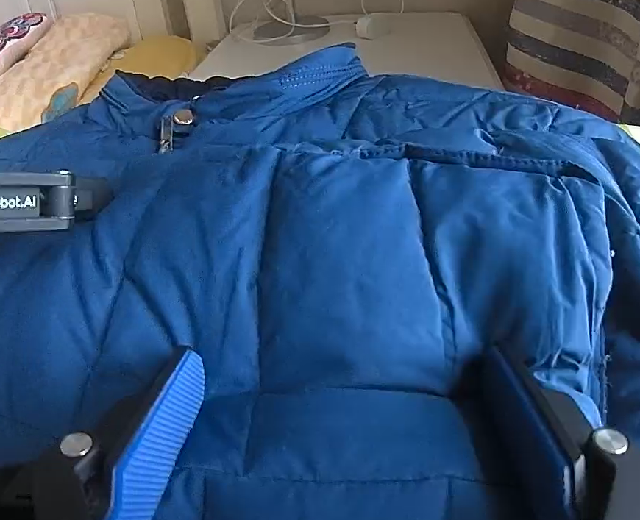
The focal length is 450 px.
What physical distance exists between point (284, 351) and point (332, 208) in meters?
0.042

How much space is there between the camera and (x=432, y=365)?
0.331ft

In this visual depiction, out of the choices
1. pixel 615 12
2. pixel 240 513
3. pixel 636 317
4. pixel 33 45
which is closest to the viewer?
pixel 240 513

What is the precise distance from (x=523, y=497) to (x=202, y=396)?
0.254 feet

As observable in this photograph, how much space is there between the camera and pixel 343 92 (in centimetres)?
25.3

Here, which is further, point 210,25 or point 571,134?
point 210,25

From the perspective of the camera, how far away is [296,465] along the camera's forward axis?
0.091 m

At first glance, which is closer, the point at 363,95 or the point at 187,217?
the point at 187,217

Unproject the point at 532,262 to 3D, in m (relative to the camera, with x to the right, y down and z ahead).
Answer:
(0.053, 0.001, 0.105)

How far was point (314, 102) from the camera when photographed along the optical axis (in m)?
0.246

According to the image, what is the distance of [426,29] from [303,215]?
0.780 m

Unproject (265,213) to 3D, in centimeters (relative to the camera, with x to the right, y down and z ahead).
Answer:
(-1.6, -1.3, 13.0)

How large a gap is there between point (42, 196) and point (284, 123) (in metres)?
0.130

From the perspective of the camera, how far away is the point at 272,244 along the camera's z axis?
12.2 centimetres

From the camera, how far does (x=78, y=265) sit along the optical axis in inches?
5.15

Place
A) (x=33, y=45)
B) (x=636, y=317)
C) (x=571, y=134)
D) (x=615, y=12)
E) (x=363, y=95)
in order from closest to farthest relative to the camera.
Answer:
1. (x=636, y=317)
2. (x=571, y=134)
3. (x=363, y=95)
4. (x=615, y=12)
5. (x=33, y=45)

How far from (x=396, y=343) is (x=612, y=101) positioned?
2.044 ft

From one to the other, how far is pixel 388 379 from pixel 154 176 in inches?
4.30

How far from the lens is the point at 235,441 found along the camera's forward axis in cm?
9.8

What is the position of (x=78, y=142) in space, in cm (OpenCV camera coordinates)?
(-15.4, -7.2, 25.3)

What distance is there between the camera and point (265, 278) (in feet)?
0.386

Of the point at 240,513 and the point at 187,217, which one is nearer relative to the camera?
the point at 240,513

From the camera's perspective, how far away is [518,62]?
604 mm
